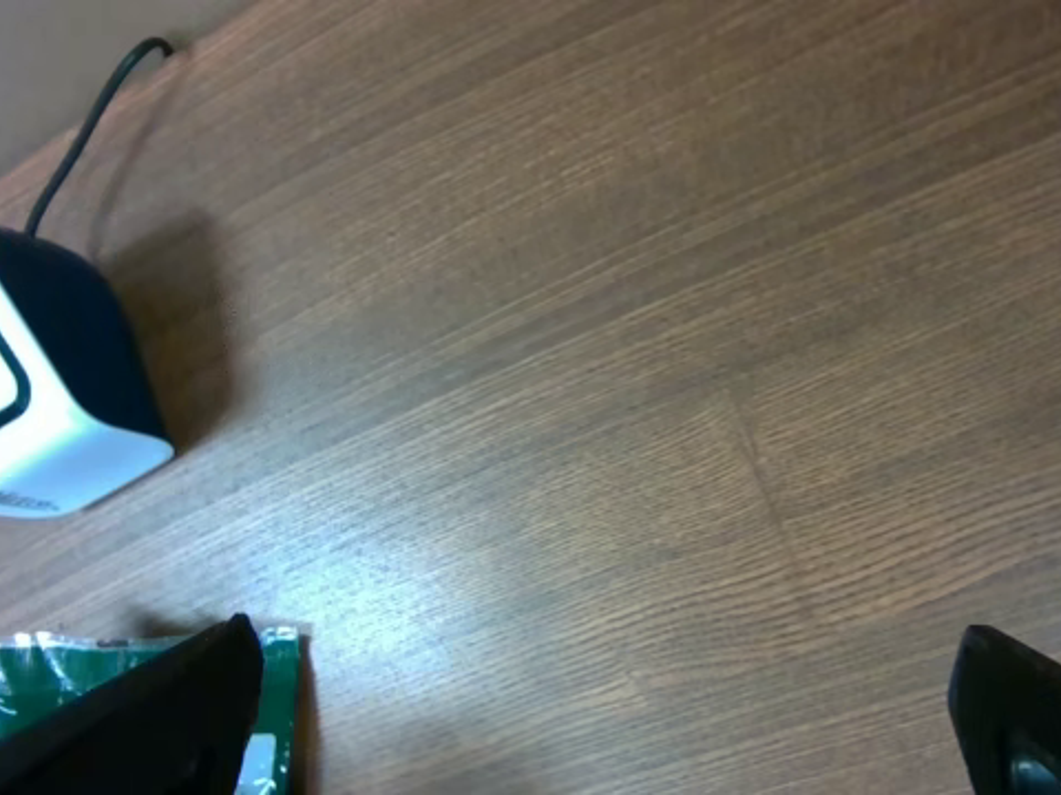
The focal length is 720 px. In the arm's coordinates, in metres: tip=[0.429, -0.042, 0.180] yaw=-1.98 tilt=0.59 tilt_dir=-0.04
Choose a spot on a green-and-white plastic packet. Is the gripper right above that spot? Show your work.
Green-and-white plastic packet: at (45, 665)
Spot straight below the gripper: (720, 543)
Error right in the image ≈ -0.327 m
Error up in the image ≈ -0.069 m
Image right, in the arm's axes = (cos(yaw), sin(yaw)) = (cos(-1.98), sin(-1.98)) = (-0.398, -0.917)
Image up, in the arm's axes = (-sin(yaw), cos(yaw)) = (0.917, -0.398)
Move = error right × image right + error up × image up = -0.327 × (-0.398, -0.917) + (-0.069) × (0.917, -0.398) = (0.067, 0.327) m
Target = tip + move = (0.429, -0.042) + (0.067, 0.327) = (0.496, 0.285) m
Distance to move = √(0.067² + 0.327²) = 0.334 m
Lined up (within 0.02 m)? 0.334 ≥ 0.02, so no
